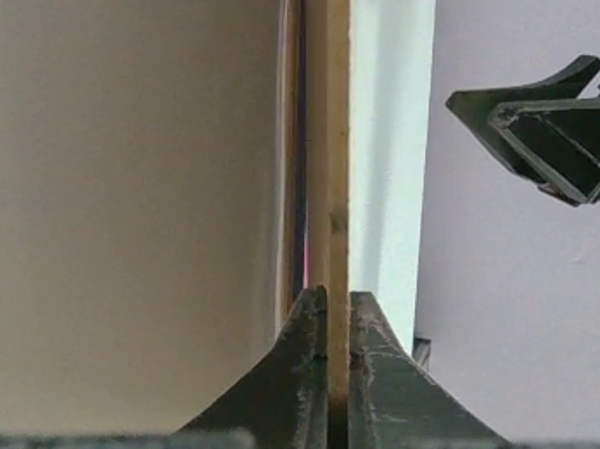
Operator: Depth of the spot at (493, 120) from the viewer?
Robot: 47.4 cm
Operator: So how far is the spot at (272, 361) from the spot at (545, 258)?
Robot: 77.0 cm
Operator: What is the distance between the camera and the spot at (130, 244)?
Robot: 28.3 cm
Operator: depth from camera for the spot at (370, 135)
Robot: 57.0 cm
